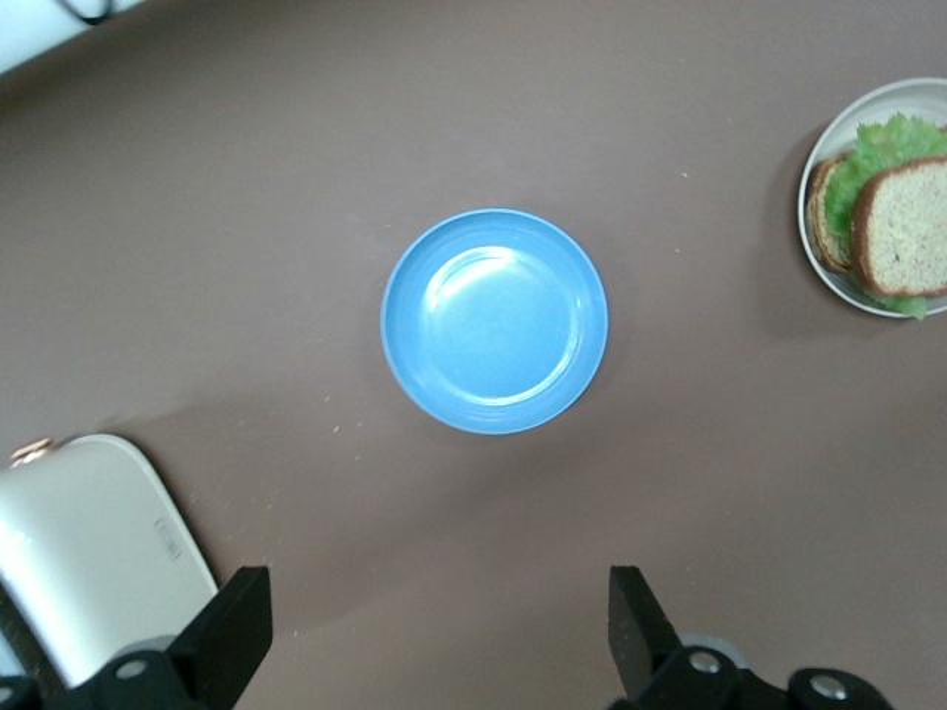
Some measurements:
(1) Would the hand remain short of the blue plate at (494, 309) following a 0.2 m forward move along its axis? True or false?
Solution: True.
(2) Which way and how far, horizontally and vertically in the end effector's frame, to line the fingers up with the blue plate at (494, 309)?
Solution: Right: 0.025 m; up: 0.077 m.
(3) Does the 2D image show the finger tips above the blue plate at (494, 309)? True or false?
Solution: False.
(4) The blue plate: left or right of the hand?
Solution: Right.
